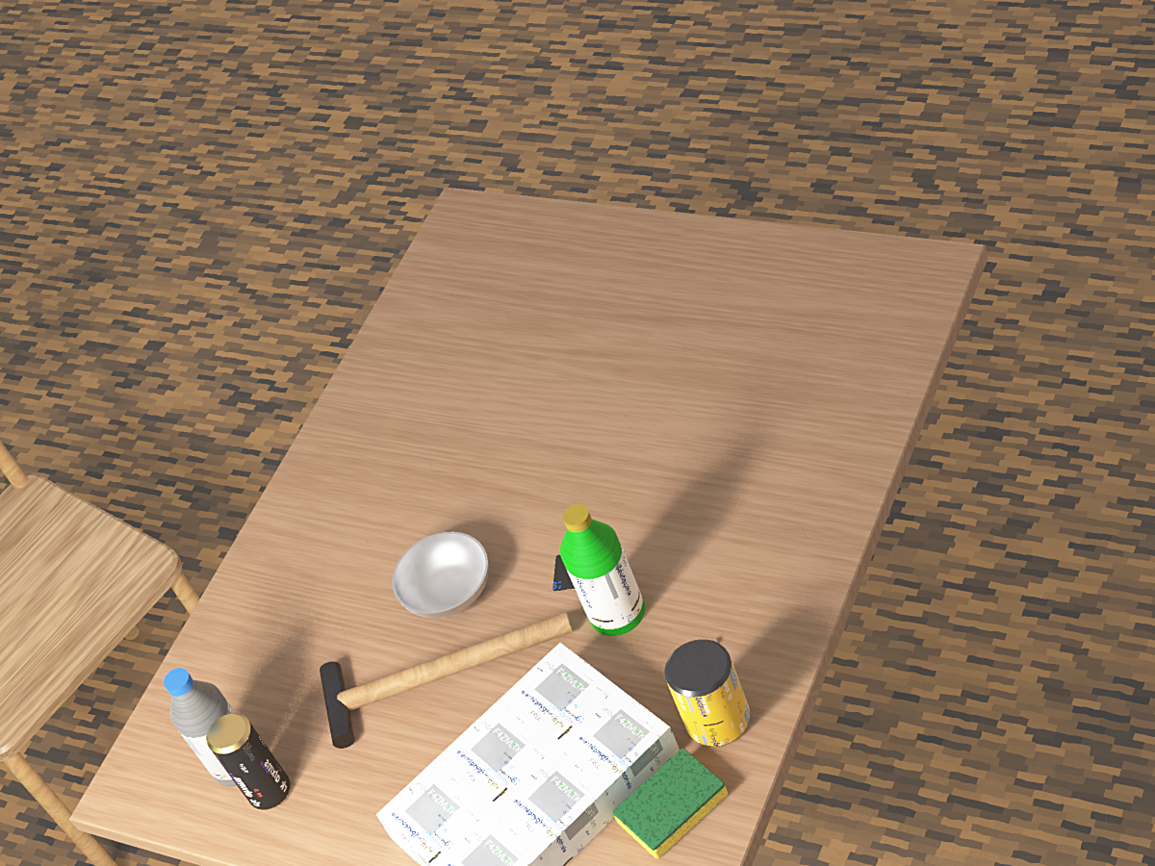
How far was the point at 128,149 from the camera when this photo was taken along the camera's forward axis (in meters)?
4.873

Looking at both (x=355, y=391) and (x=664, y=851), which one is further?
(x=355, y=391)

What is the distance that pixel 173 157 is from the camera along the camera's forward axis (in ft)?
15.777

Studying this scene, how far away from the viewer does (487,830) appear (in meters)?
2.258

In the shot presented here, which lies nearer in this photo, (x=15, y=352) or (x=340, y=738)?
(x=340, y=738)

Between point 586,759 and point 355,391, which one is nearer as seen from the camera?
point 586,759

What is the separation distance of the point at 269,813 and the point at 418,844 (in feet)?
0.771

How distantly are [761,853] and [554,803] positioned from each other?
107.9cm

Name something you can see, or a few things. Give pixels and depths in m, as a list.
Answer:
- box (532, 773): 2.290 m
- can (248, 761): 2.345 m

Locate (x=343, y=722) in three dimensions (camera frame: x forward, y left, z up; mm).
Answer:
(2441, 274, -338)

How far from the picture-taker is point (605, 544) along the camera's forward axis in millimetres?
2351

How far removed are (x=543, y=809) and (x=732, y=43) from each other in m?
2.637

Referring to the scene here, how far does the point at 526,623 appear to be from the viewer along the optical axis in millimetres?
2497

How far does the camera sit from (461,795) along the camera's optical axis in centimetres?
229.6

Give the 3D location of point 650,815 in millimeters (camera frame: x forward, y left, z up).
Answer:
(2253, -78, -413)

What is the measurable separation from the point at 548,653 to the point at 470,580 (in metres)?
0.205

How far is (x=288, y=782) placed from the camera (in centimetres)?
242.2

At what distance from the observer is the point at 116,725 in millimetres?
3765
